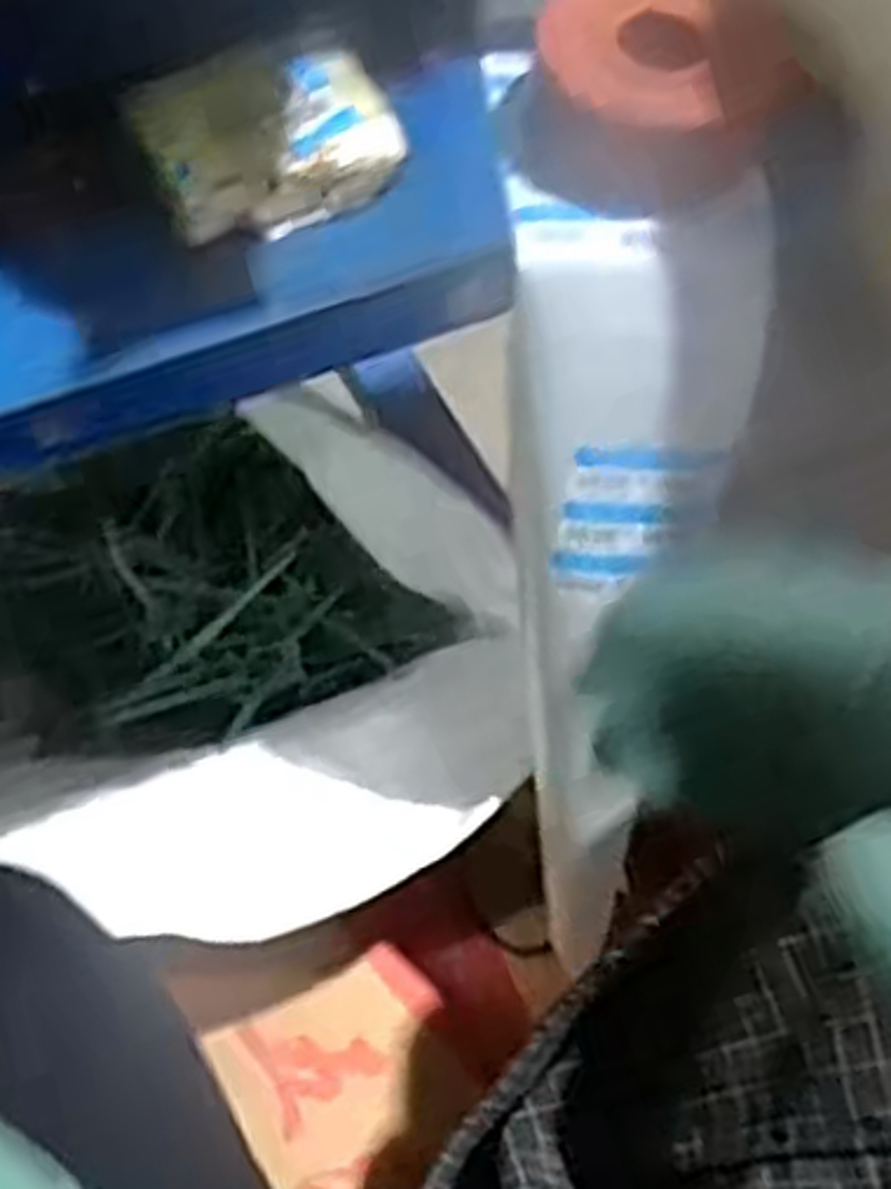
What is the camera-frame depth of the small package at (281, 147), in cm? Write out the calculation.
Opposite edges: (158, 183), (386, 98)
Actual size across the view ≈ 10.0 cm
Size in pixels = √((386 − 158)² + (183 − 98)²) = 243 px
Focal length ≈ 1420 px
Distance from the camera = focal length × actual size / size in pixels = 1420 × 10.0 / 243 = 58.4 cm
